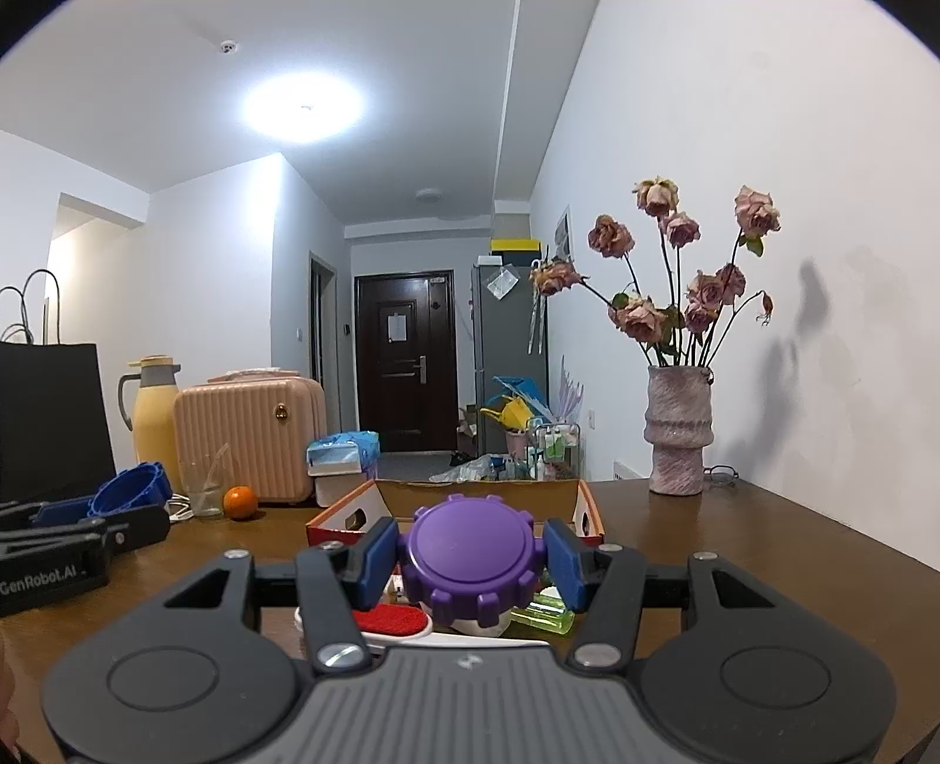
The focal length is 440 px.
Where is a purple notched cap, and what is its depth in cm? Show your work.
Location: (473, 562)
Endpoints: (400, 540), (539, 583)
Size in the image = √((539 − 400)² + (583 − 540)²) = 145 px
Real size ≈ 4.4 cm
Depth = focal length × real size / size in the image = 440 × 4.4 / 145 = 13.4 cm
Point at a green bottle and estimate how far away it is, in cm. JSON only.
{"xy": [544, 612], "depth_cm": 36.7}
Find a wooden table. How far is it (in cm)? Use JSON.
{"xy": [735, 541], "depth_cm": 50.9}
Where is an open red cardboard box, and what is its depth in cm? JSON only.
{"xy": [347, 518], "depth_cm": 55.9}
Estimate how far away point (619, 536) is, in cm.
57.5
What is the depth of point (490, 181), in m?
3.532
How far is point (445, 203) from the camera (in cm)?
405.2
